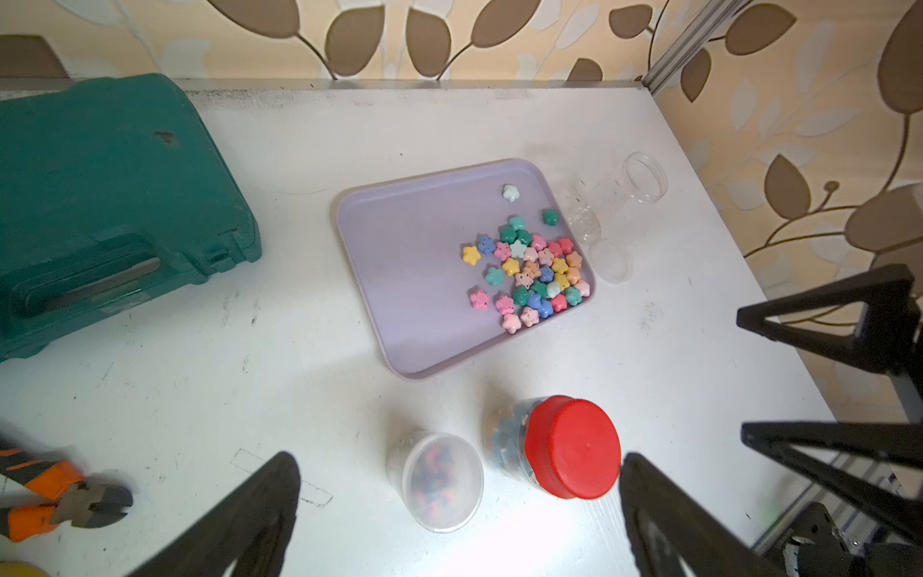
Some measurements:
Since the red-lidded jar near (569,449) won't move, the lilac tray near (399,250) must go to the right in the image to meet it.
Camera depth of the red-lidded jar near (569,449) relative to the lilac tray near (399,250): closer.
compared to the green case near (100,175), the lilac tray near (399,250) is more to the right in this shot.
